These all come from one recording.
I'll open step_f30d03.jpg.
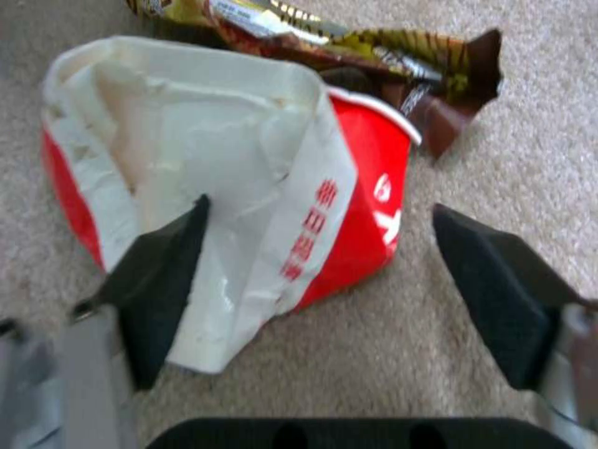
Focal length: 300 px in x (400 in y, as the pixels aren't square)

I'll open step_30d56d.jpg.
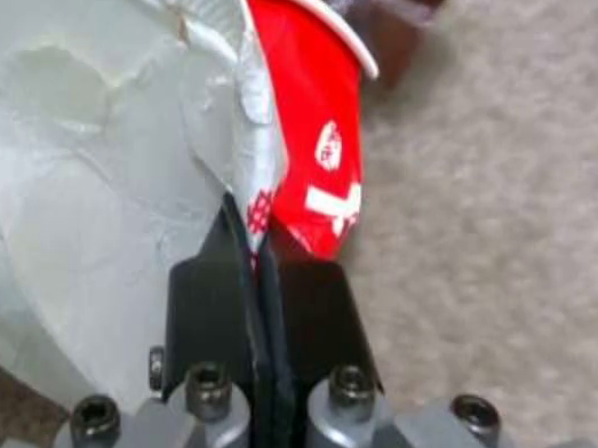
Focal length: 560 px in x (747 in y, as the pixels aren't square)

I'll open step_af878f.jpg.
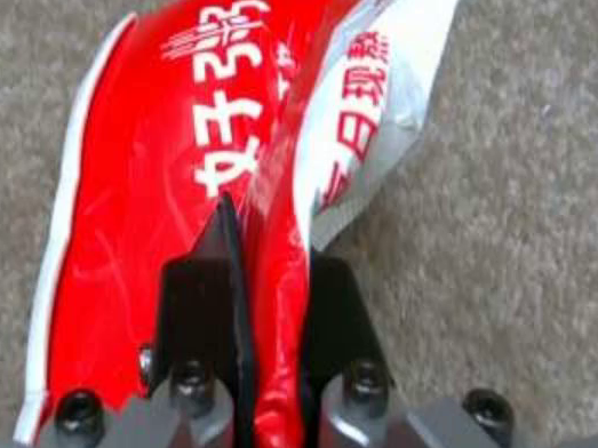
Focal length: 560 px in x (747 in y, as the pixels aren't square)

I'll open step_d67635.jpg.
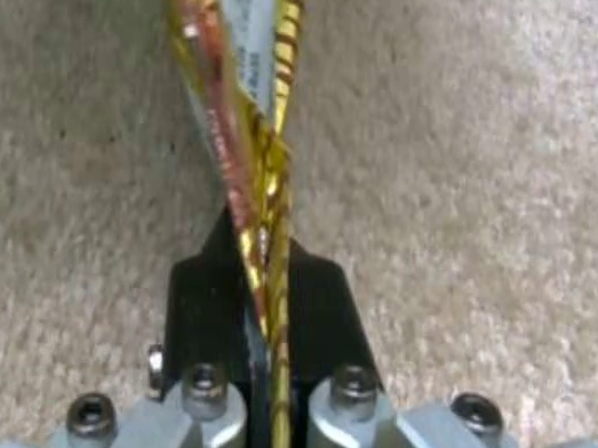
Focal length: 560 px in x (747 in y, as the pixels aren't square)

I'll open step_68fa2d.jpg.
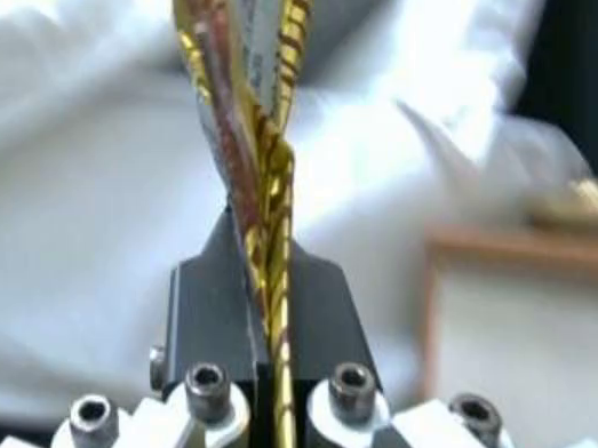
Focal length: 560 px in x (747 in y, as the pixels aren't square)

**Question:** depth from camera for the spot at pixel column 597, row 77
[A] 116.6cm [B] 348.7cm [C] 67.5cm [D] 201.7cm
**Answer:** [C] 67.5cm

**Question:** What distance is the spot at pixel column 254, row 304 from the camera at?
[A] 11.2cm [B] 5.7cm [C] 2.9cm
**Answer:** [A] 11.2cm

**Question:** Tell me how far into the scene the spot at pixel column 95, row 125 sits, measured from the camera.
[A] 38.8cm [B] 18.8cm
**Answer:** [A] 38.8cm

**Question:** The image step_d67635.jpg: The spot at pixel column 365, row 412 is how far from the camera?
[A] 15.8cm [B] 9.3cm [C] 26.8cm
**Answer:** [B] 9.3cm

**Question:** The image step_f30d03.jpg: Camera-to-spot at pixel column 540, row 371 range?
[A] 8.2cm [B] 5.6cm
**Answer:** [A] 8.2cm

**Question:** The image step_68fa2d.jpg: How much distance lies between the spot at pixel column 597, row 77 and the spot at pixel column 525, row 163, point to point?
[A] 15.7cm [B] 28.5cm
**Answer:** [A] 15.7cm

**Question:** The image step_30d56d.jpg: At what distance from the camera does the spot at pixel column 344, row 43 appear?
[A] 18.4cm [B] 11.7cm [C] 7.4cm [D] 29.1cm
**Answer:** [A] 18.4cm

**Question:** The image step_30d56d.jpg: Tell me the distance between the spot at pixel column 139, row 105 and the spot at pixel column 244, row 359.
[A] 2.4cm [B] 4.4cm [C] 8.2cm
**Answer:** [C] 8.2cm

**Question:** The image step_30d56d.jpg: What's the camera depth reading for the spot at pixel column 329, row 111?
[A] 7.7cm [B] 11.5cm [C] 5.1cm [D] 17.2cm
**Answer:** [D] 17.2cm

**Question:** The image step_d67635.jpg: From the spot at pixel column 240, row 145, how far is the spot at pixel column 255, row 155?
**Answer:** 0.4cm

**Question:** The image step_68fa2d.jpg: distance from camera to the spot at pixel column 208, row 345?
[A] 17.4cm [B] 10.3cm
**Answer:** [B] 10.3cm

